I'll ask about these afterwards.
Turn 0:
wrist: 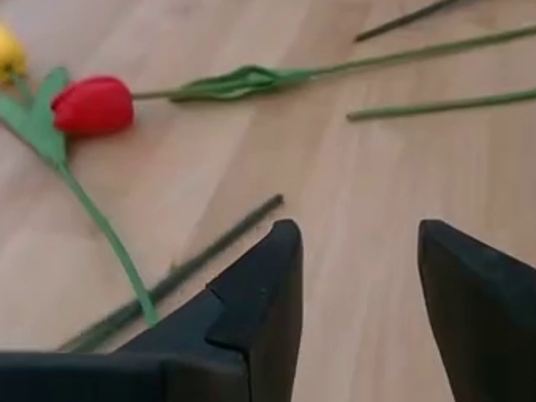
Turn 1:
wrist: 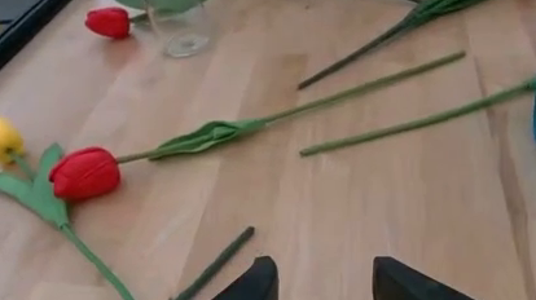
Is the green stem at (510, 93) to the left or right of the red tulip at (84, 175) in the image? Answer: Right.
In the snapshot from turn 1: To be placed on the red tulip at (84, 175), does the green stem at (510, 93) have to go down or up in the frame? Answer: Down.
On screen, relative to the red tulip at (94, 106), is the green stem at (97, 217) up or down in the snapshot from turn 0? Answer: Down.
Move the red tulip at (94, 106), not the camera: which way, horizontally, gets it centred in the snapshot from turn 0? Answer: Right.
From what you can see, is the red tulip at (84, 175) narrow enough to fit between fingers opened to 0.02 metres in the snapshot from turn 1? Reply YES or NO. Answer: NO.
